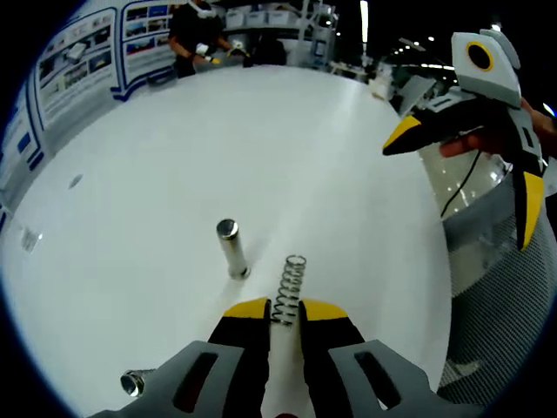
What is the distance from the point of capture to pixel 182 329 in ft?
0.32

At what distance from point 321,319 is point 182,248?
0.401 feet

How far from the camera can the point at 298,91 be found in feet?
1.65

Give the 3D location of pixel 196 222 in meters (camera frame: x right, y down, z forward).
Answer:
(-0.079, 0.008, 0.158)

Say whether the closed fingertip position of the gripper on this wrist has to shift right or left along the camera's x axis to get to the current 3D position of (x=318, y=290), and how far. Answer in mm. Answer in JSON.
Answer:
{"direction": "right", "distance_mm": 24}

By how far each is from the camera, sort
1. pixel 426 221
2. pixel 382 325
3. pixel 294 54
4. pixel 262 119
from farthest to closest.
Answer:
1. pixel 294 54
2. pixel 262 119
3. pixel 426 221
4. pixel 382 325

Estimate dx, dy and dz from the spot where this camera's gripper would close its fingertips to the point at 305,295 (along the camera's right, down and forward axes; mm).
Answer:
(14, 2, 11)

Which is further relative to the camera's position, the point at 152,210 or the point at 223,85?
the point at 223,85

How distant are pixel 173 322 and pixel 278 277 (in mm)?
89

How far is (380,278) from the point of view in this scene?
0.14 meters

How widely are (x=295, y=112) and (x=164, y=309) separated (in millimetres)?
399

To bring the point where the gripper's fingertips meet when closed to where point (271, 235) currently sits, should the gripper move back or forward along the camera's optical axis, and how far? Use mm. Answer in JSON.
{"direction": "forward", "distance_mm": 41}

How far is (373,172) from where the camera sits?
0.771 ft

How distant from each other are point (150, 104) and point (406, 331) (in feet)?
2.52

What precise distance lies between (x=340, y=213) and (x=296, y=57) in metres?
2.31

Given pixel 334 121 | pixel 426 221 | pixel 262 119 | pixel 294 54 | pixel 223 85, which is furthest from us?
pixel 294 54

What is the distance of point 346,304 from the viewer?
0.12 metres

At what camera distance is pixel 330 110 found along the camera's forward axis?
15.64 inches

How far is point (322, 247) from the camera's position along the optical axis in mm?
154

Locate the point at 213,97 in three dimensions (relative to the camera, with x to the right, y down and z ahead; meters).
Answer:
(-0.187, -0.319, 0.414)

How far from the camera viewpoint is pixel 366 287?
131 millimetres

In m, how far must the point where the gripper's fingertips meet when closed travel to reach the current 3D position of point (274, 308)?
0.01

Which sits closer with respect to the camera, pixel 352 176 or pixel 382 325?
pixel 382 325

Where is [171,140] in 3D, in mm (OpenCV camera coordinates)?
(-183, -121, 252)

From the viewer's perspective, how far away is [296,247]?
0.15m

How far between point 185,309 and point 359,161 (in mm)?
276

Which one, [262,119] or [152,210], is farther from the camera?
[262,119]
